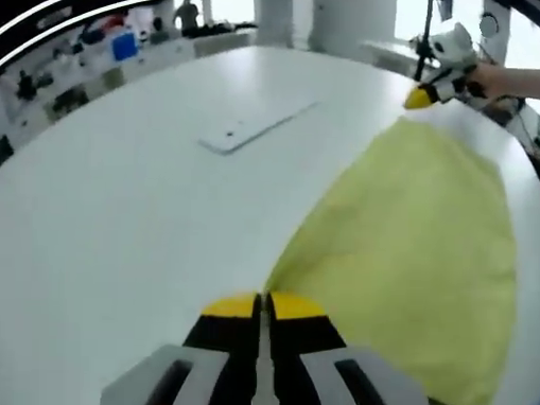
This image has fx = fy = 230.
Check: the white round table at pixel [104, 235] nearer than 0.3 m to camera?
Yes.
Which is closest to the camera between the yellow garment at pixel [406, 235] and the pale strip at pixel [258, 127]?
yellow garment
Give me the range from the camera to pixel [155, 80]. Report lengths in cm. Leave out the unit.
55.2
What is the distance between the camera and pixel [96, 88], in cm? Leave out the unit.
257.6
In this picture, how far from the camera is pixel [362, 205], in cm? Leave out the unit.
18.6
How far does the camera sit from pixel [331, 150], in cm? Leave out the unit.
25.7
